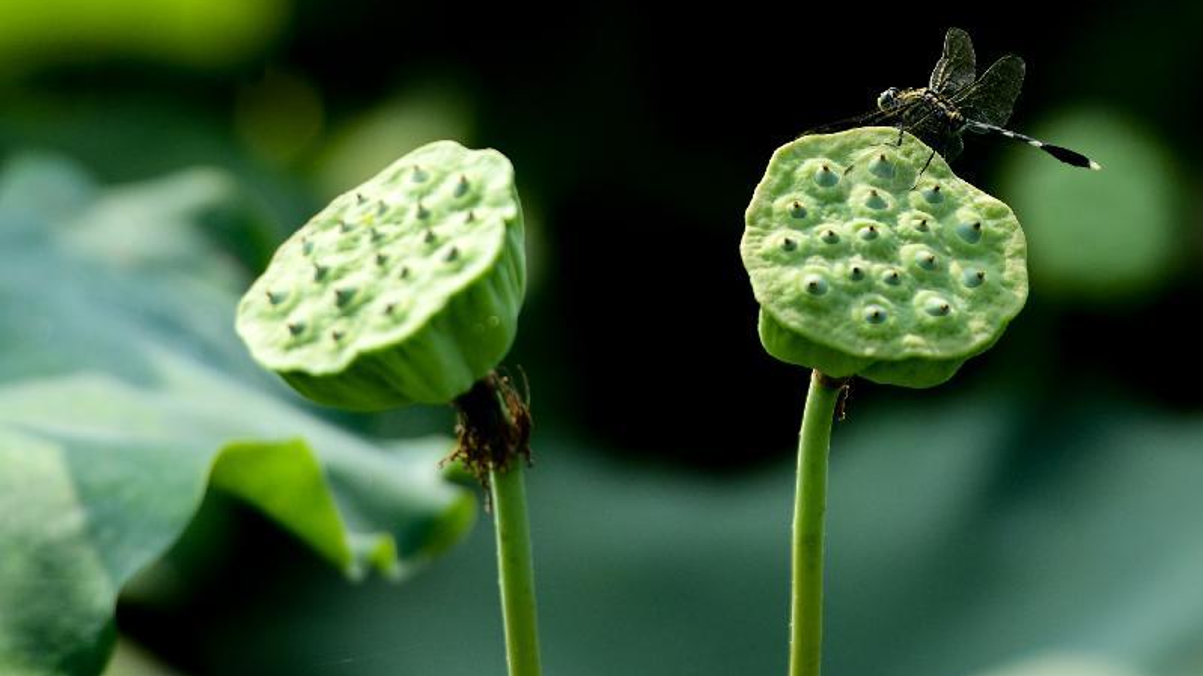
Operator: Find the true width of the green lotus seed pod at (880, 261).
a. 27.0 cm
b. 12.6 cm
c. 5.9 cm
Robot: c. 5.9 cm
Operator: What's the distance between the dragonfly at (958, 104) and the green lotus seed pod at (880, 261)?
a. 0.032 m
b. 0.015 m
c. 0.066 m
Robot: c. 0.066 m
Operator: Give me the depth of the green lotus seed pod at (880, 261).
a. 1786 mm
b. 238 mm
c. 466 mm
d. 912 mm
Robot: c. 466 mm
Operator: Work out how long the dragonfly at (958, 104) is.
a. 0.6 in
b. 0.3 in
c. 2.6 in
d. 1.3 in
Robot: c. 2.6 in
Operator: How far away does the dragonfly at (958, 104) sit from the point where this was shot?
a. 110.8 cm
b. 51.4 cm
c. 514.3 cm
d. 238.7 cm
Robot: b. 51.4 cm
